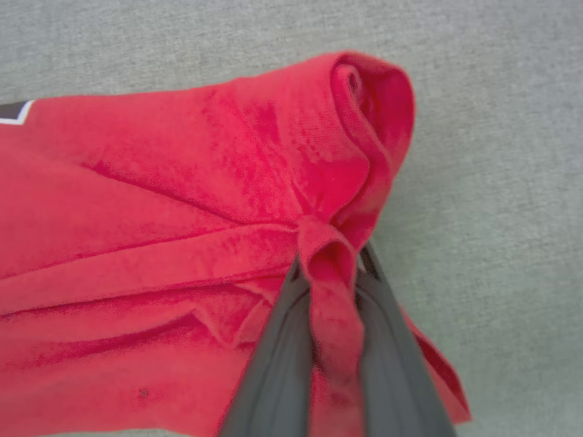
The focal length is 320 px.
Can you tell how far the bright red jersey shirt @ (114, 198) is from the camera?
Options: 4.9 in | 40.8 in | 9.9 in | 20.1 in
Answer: 4.9 in
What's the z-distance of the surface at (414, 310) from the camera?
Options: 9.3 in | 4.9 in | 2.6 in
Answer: 4.9 in
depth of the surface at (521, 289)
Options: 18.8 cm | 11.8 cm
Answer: 11.8 cm
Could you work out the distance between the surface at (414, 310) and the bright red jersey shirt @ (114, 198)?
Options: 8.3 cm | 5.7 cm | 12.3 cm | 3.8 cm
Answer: 12.3 cm
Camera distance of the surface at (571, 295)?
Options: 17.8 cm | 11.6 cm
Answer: 11.6 cm
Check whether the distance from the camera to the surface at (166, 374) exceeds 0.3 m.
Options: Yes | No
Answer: No
